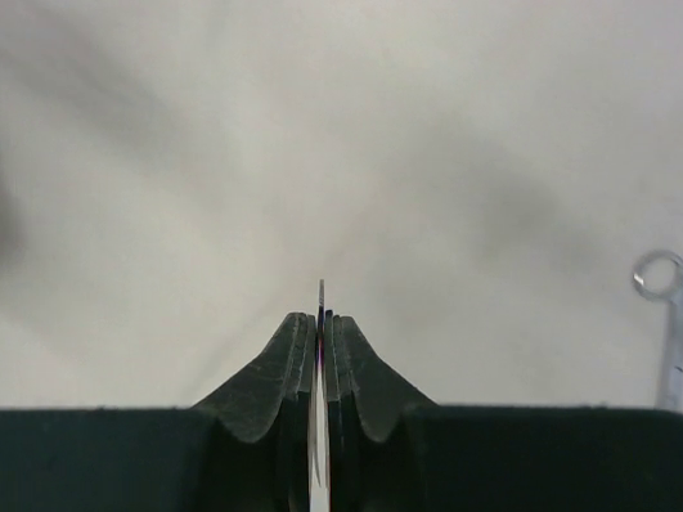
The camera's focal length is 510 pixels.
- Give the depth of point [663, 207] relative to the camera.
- About 272 mm.
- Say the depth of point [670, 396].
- About 305 mm.
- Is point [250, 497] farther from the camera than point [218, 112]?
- No.
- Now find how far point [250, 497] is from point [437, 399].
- About 277 mm.
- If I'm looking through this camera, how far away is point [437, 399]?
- About 312 mm.
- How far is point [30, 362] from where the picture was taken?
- About 318 mm.
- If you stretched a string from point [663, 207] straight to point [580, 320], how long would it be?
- About 74 mm.
